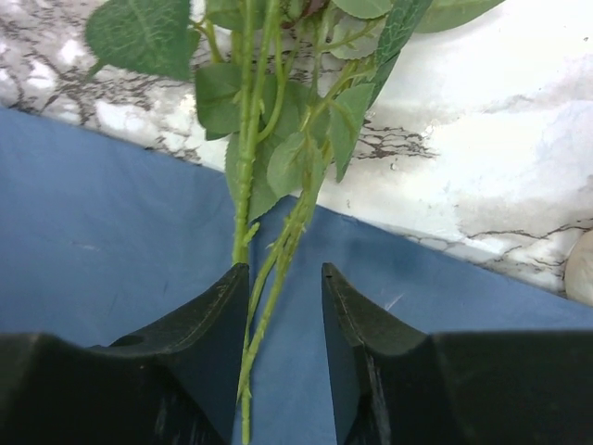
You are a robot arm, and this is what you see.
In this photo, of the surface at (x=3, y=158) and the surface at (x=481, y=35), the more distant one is the surface at (x=3, y=158).
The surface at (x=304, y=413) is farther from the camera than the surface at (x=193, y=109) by 3.4 cm.
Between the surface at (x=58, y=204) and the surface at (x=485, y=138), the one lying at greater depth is the surface at (x=58, y=204).
